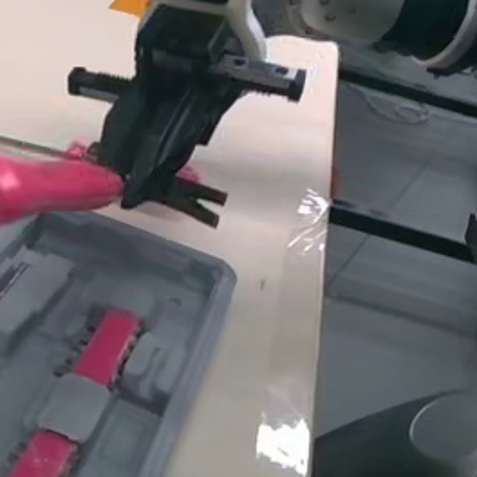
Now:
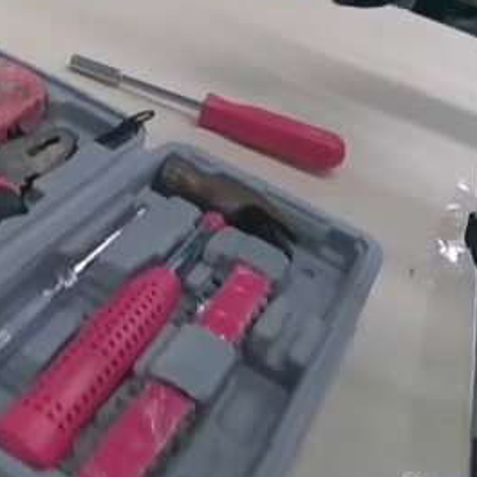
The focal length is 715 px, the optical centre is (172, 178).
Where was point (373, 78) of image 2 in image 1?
hidden
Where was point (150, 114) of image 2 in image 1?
hidden
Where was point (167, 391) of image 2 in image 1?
[51, 438]
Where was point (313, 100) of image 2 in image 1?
hidden
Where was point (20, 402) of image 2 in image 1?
out of view
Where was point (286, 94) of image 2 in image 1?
hidden
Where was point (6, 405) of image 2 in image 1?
out of view
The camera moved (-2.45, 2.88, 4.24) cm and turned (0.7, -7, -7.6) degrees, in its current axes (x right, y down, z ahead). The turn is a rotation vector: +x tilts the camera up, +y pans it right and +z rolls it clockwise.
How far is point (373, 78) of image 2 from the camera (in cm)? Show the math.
Match in image 1: hidden, so can't triangulate
Depth by eye ~ 56.1 cm
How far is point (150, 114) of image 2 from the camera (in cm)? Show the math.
Match in image 1: hidden, so can't triangulate
Depth by eye ~ 36.2 cm
